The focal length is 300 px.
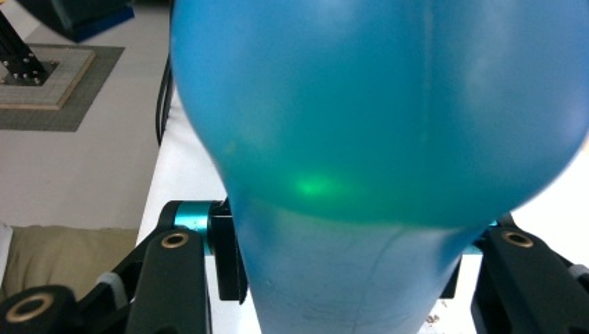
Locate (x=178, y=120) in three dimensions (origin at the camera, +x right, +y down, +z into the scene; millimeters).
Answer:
(-137, -55, 358)

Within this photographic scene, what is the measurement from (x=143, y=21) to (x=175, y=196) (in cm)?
182.4

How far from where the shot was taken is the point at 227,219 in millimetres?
84

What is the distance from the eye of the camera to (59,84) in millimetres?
1303

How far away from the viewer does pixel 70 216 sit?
0.970m

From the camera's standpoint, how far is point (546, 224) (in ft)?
0.980

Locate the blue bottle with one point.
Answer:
(375, 105)

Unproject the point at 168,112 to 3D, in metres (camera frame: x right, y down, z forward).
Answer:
(-0.153, -0.066, 0.367)

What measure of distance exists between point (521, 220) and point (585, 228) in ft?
0.203

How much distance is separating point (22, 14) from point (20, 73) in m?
0.591

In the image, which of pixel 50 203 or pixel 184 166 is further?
pixel 50 203

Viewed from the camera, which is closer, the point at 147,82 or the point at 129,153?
the point at 129,153

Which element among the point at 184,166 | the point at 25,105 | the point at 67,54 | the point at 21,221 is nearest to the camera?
the point at 184,166

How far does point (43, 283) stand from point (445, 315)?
413 mm

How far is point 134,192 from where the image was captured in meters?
1.037

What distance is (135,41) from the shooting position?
1.598 metres

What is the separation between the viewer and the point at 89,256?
1.205 feet

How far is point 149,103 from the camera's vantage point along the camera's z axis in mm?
1301
